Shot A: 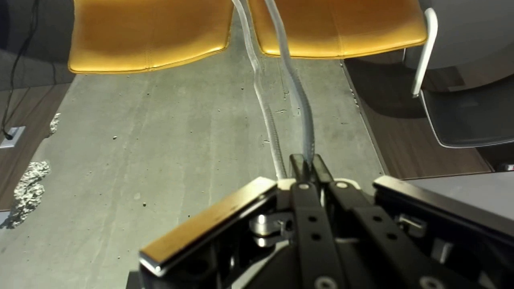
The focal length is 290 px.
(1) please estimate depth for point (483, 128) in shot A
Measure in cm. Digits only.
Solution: 117.5
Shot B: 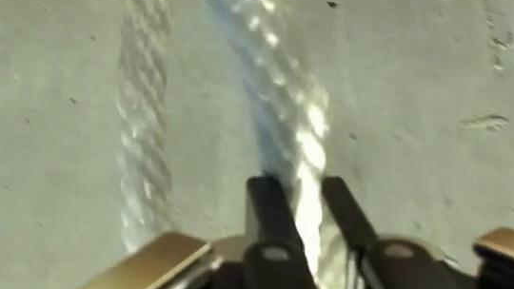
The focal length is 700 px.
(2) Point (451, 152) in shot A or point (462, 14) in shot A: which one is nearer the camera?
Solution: point (462, 14) in shot A
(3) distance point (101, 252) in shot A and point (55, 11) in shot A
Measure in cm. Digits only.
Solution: 153.3
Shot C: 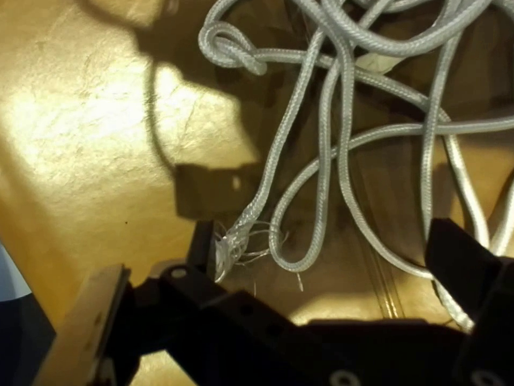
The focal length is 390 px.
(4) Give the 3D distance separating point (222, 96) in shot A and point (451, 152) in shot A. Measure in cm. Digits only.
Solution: 113.2
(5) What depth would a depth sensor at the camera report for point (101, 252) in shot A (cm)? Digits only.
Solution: 49.1
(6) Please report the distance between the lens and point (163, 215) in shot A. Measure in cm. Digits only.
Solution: 52.3
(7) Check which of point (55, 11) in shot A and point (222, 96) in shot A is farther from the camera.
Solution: point (55, 11) in shot A
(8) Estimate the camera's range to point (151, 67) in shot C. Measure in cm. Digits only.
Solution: 21.0
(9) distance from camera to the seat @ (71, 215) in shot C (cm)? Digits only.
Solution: 23.5
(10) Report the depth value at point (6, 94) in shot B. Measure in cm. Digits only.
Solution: 42.1
